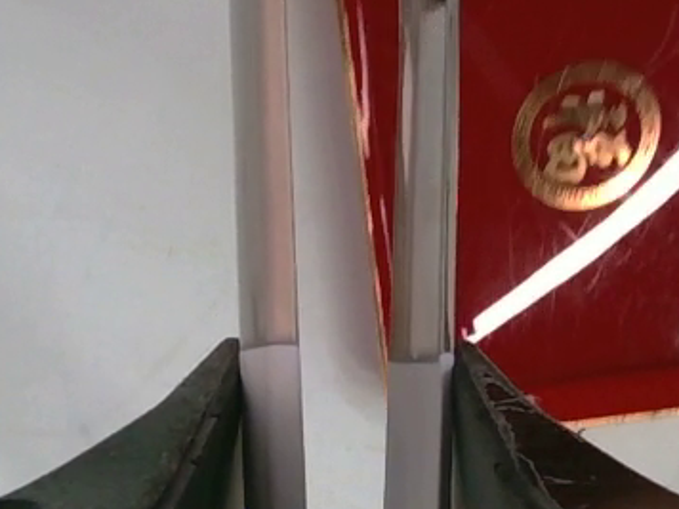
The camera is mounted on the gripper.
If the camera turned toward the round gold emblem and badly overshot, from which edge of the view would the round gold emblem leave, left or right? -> Left
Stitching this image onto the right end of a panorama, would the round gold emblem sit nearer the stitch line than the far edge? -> No
